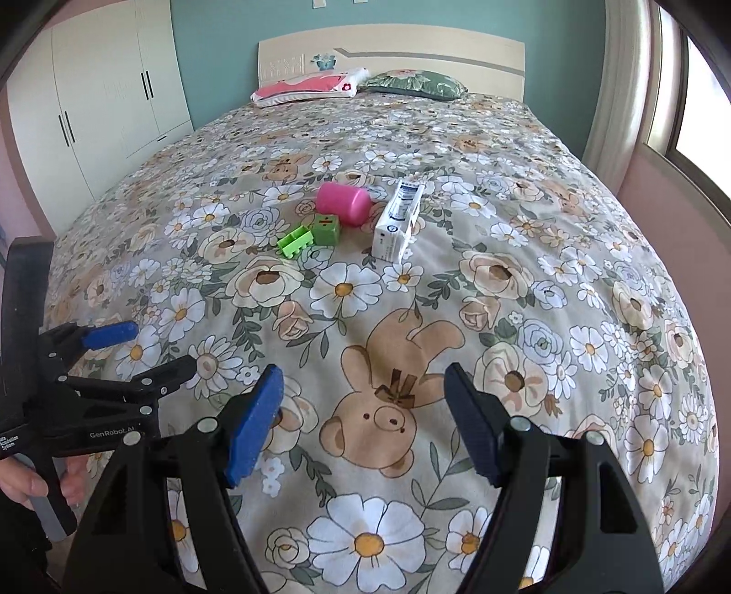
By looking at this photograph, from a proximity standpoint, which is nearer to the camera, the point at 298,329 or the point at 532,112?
the point at 298,329

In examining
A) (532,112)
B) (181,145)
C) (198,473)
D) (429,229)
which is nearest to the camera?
(198,473)

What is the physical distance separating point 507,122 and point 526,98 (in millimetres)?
756

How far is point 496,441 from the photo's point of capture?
72 mm

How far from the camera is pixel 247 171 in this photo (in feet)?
1.842

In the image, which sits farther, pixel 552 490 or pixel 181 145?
pixel 181 145

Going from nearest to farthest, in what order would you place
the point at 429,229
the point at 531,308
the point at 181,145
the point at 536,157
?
the point at 531,308
the point at 429,229
the point at 536,157
the point at 181,145

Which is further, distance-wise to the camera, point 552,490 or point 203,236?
point 203,236

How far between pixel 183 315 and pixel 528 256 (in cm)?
44.7

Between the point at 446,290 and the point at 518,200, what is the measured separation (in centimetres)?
29.1

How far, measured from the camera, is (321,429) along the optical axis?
0.200m

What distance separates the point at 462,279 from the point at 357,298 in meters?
0.122

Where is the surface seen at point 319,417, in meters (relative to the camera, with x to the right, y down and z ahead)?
(-0.034, 0.094, 0.208)

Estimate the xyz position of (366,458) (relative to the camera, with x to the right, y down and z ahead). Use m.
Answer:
(0.003, 0.117, 0.184)

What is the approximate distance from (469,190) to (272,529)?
1.766ft

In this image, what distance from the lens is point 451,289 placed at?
29.4 centimetres

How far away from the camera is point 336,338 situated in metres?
0.266

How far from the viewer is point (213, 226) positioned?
0.408 metres

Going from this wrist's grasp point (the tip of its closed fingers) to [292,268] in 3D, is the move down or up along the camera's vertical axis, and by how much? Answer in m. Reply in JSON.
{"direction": "up", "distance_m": 0.075}

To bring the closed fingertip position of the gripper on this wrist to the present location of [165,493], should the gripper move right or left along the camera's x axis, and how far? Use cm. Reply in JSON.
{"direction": "left", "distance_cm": 6.6}

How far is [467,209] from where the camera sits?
408 mm

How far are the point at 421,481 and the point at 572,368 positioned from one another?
184 mm

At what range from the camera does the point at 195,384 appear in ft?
0.761

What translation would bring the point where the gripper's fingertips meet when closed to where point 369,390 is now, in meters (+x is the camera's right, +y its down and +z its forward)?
(0.005, 0.040, 0.098)

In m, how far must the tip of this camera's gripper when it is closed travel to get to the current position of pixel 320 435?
0.100

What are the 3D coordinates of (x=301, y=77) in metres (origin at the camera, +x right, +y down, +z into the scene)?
(-0.361, -1.323, 1.256)

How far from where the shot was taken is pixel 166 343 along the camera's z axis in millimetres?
265
